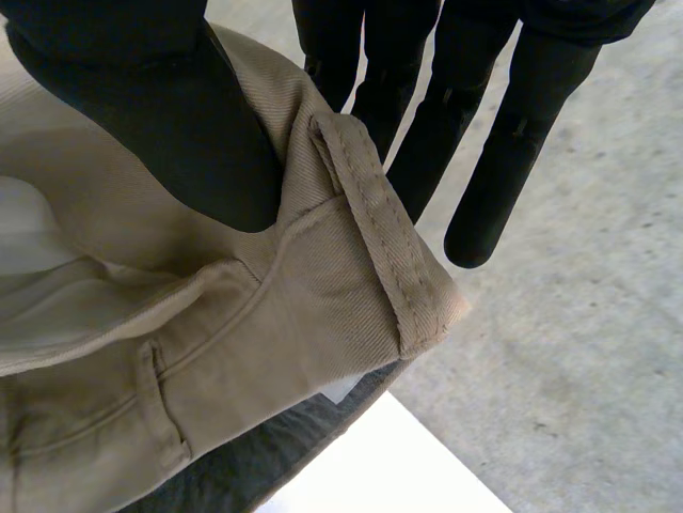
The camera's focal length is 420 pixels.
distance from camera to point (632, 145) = 18.8 inches
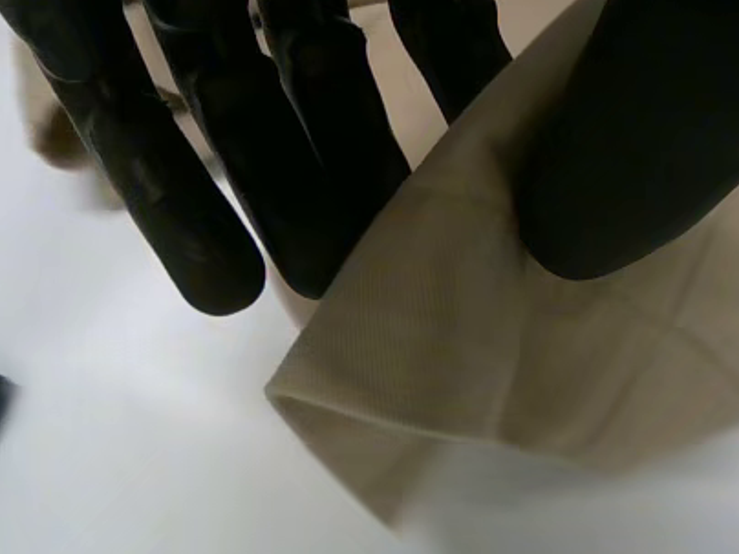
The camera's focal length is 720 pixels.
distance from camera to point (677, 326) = 8.0 inches
